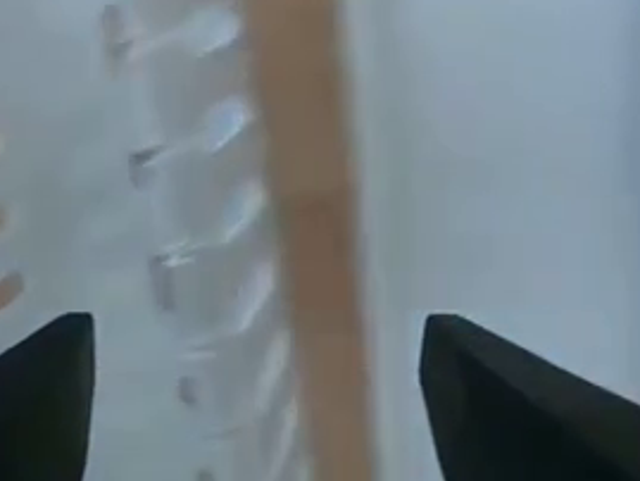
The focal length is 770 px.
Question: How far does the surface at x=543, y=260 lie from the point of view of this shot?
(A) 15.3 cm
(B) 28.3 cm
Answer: A

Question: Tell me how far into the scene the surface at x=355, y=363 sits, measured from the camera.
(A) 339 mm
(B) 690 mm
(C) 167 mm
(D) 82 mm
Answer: C

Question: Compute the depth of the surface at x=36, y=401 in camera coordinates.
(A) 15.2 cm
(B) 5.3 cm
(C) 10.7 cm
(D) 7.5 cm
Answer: D

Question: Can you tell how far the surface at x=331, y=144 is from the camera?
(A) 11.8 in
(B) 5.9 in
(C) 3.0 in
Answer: B

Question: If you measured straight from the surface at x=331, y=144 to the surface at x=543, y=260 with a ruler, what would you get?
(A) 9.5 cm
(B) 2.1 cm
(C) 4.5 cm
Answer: C

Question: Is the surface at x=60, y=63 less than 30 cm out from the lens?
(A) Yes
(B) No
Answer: A

